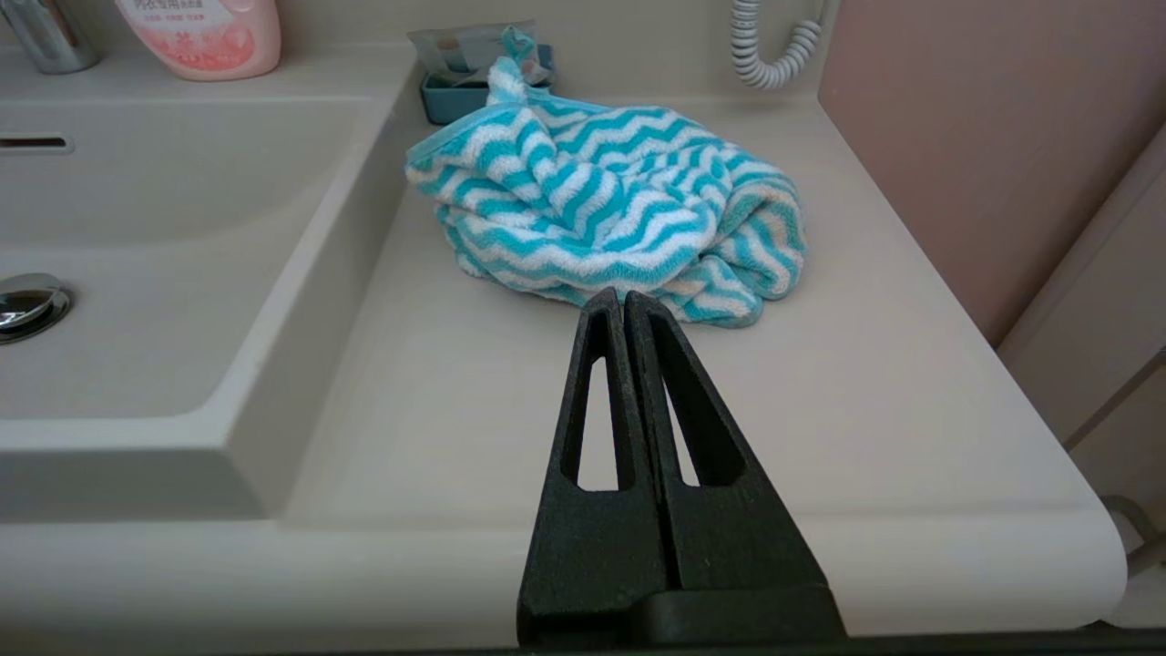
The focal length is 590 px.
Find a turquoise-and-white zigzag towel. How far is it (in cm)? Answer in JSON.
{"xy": [600, 201], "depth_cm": 30.8}
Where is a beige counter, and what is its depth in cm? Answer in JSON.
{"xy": [819, 382], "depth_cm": 31.9}
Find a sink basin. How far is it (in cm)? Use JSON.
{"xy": [137, 181], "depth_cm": 46.7}
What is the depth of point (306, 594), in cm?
26.6
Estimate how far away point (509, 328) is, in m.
0.36
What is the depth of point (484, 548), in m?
0.26
